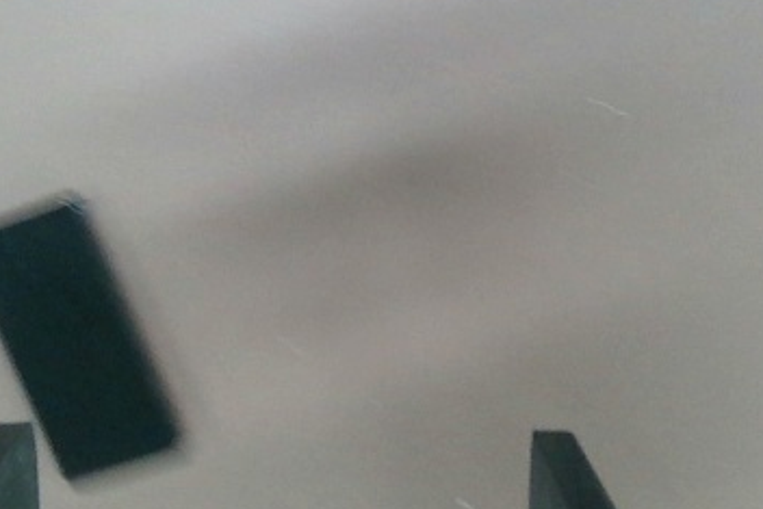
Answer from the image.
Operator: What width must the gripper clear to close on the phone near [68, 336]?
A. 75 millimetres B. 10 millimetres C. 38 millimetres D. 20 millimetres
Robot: A.
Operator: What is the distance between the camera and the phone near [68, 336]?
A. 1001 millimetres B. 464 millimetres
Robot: B.
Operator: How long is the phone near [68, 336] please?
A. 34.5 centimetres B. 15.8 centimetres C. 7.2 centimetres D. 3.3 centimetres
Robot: B.
